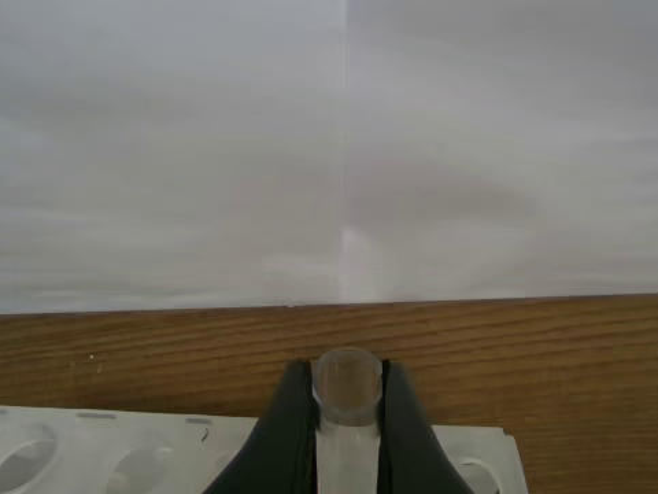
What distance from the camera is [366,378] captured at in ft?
0.287

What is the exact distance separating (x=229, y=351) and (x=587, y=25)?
0.811ft

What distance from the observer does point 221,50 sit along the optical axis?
0.667 feet

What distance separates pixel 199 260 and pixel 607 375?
24.5cm

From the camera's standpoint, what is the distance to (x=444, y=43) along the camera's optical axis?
20.1 centimetres

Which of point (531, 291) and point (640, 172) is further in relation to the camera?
point (531, 291)

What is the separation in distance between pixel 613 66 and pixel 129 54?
0.735 ft

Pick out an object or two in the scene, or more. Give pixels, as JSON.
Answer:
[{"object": "clear cylindrical test tube", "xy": [347, 391]}]

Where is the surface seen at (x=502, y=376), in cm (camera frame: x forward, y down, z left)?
(24.5, 7.2, -9.7)

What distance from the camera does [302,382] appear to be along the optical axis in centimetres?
8.4

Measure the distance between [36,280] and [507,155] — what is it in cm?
29.0

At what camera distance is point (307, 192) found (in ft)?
0.810

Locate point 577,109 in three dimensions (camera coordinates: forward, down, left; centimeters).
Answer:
(21.9, -6.9, -12.5)

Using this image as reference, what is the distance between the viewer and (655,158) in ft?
0.772

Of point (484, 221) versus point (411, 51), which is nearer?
point (411, 51)

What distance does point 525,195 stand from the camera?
24.8 cm

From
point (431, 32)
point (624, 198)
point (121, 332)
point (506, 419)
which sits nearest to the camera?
point (431, 32)

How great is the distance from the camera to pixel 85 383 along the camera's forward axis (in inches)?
10.00
